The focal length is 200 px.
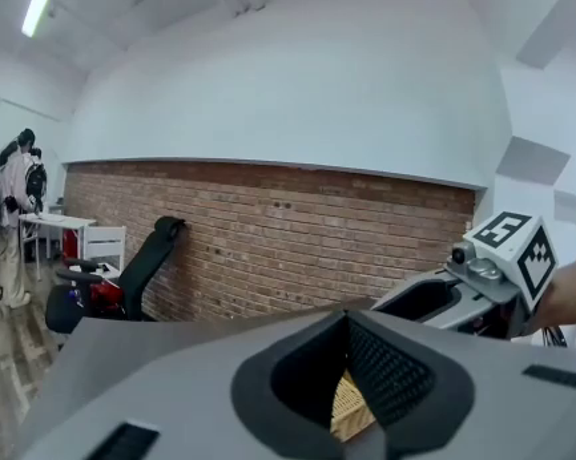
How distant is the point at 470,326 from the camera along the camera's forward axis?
123mm

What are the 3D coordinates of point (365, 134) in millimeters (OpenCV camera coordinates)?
(362, -470, 867)

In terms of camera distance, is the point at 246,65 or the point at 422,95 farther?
the point at 246,65

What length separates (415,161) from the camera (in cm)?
78.1

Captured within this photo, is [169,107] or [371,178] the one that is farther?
[169,107]

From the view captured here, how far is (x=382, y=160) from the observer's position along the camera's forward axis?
0.84 meters

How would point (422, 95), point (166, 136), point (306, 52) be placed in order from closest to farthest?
point (422, 95)
point (306, 52)
point (166, 136)

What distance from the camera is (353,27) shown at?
2.841ft

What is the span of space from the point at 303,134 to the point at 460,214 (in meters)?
0.95

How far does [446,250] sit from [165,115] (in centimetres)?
213.6

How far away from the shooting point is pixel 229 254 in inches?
52.33

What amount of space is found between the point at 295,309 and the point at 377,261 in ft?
1.81

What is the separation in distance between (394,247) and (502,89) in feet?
3.21

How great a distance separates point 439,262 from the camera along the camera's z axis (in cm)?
86.3

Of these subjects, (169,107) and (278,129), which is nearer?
(278,129)

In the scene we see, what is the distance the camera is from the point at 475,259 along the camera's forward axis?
0.15 meters

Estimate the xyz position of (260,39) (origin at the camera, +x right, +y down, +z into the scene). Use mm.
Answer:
(-281, -1318, 1102)

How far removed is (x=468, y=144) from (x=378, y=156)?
48.2 cm

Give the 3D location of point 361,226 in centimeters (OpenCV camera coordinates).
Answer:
(38.4, -1.4, 101.7)

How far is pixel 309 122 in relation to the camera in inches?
38.28

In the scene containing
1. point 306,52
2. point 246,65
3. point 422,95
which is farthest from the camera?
point 246,65

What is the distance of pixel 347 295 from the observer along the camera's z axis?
105.9 cm

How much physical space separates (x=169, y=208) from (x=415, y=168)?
1.70m
